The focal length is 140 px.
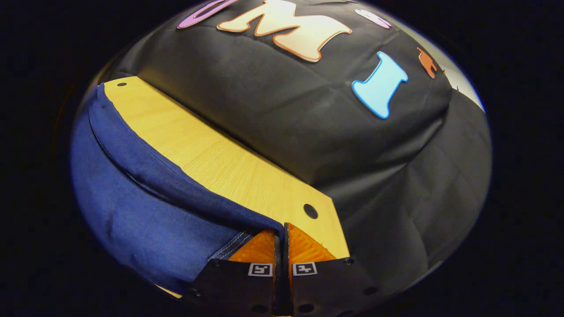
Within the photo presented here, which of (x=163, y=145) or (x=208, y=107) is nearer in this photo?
(x=163, y=145)

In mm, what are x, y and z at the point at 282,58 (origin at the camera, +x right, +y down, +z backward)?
(1, -270, -239)

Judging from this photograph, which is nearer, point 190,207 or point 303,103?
point 190,207

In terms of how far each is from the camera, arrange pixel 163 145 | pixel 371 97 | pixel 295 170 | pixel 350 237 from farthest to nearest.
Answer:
pixel 350 237 → pixel 295 170 → pixel 371 97 → pixel 163 145

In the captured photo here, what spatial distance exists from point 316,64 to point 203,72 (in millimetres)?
283

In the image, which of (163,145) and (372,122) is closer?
(163,145)

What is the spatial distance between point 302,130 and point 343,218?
0.615 meters

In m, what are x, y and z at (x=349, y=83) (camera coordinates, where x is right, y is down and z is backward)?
(0.169, -0.224, -0.274)

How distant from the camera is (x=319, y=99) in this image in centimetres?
30.6

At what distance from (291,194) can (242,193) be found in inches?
6.15

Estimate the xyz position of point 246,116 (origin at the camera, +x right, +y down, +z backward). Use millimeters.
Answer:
(-90, -130, -331)

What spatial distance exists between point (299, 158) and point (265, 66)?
12.13 inches

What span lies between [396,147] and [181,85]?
2.532 ft

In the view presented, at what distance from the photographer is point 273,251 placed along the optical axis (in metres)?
0.086

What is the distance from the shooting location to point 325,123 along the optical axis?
34.6cm

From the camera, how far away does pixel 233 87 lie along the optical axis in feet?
0.923

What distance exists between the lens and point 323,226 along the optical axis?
338 millimetres

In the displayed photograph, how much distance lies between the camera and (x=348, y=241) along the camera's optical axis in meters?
0.591

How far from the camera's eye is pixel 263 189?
318mm

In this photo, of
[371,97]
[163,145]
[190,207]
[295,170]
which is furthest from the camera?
[295,170]

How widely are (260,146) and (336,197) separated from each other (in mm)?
422

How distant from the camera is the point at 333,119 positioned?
0.339 metres

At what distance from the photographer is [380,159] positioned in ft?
1.469
